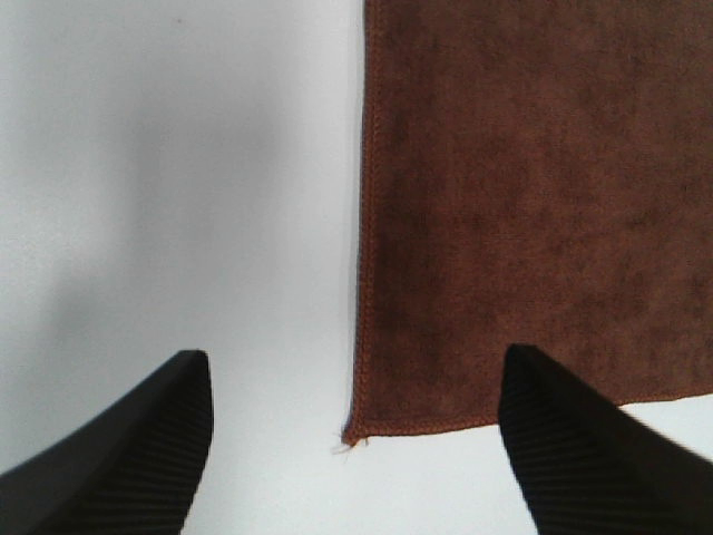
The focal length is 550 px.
pre-approach fingertip alignment for the towel seen at (535,201)	Right 72 mm, then up 11 mm.
jaw tips to the towel seen at (535,201) forward along the approach axis	105 mm.
